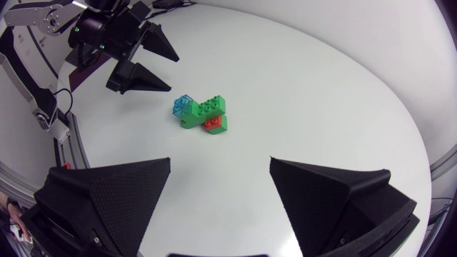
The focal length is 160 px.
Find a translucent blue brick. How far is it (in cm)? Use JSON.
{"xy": [181, 102], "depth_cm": 28.6}
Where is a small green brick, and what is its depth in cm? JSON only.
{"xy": [215, 131], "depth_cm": 30.9}
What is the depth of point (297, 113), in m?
0.337
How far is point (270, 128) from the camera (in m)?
0.322
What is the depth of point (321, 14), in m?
0.456
